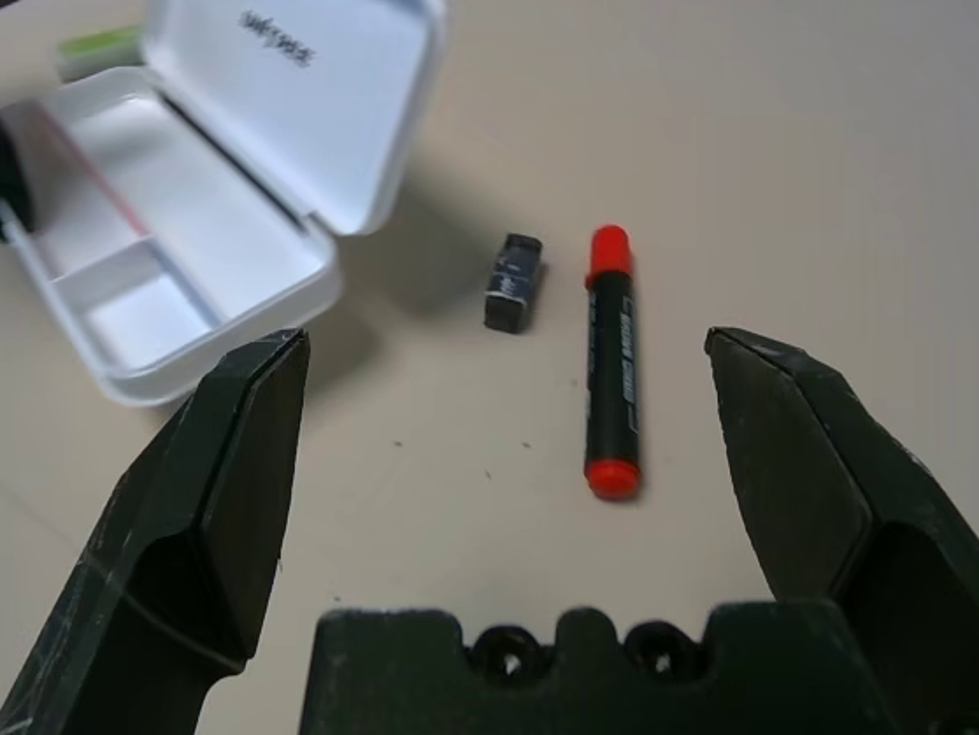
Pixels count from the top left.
Turning the camera which way, right or left, would fail to move the lid toward the centre of the frame?
A: right
B: left
A
To fix the centring error on the lid, should the camera be rotated right or left?
A: left
B: right
A
